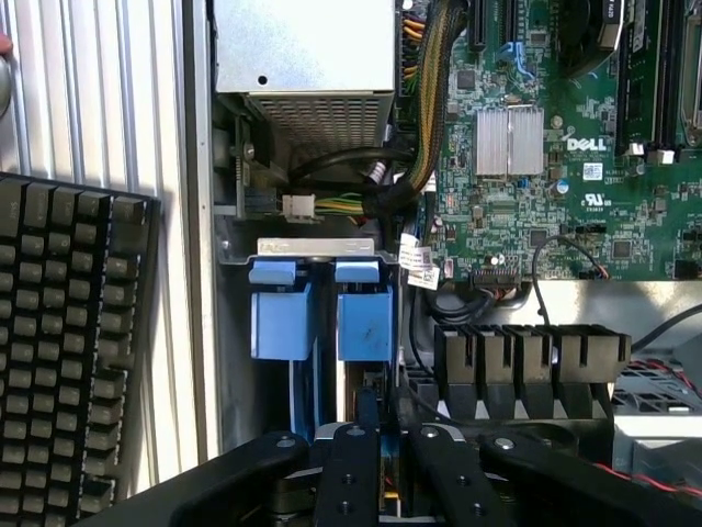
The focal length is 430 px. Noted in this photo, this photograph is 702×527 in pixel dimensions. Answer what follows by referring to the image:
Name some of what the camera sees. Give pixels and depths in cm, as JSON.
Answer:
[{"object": "disk", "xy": [362, 318], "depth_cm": 16.6}, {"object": "green circuit board", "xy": [538, 165], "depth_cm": 28.6}, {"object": "black keyboard", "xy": [66, 331], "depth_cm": 30.1}]

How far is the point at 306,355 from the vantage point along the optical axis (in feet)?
0.557

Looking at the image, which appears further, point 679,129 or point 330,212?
point 679,129

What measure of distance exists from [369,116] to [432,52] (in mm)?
63

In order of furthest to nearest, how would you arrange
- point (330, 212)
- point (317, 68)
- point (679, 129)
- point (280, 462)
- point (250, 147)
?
point (679, 129) > point (330, 212) > point (250, 147) > point (317, 68) > point (280, 462)

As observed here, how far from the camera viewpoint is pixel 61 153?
322mm

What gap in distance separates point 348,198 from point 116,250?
0.582 ft

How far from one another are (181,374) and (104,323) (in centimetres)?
7.3

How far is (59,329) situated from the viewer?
11.73 inches

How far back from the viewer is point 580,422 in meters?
0.226

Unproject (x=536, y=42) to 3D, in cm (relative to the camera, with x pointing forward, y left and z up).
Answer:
(28.7, -12.5, 15.2)

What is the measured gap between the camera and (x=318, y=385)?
21.1 cm

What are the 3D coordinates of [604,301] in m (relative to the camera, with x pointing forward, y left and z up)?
(0.315, -0.187, -0.024)

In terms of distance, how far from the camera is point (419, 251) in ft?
0.803

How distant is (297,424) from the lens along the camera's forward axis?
196mm

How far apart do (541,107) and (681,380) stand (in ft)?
0.653

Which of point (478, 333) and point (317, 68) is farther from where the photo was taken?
point (478, 333)

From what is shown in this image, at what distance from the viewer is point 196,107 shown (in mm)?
147
